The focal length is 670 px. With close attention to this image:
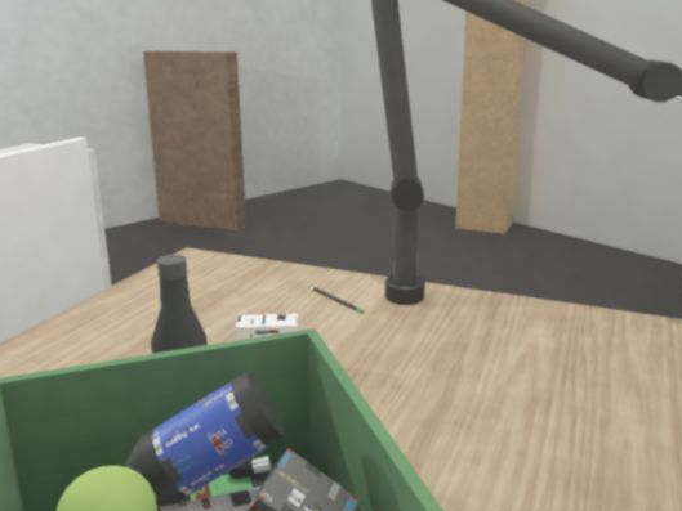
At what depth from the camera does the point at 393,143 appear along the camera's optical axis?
107.7cm

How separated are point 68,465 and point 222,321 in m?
0.479

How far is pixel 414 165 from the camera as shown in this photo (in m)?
1.092

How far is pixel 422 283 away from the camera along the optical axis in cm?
115.8

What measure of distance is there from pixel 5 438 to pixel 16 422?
1.8 centimetres

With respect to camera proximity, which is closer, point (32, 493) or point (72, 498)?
point (72, 498)

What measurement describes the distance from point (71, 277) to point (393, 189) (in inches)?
32.01

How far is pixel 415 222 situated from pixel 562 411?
40.5 cm

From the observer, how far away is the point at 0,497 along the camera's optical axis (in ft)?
1.788

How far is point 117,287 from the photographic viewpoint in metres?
1.243

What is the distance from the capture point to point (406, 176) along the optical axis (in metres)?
1.090

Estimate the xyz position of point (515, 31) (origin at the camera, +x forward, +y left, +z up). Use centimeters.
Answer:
(95.8, -25.2, 32.5)

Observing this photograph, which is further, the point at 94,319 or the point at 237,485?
the point at 94,319

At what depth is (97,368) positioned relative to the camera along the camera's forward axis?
24.20 inches

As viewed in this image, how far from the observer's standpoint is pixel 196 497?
610 mm

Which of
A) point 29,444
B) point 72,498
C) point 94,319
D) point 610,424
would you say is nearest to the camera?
point 72,498

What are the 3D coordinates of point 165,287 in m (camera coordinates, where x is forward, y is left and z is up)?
(0.701, 0.182, -0.033)
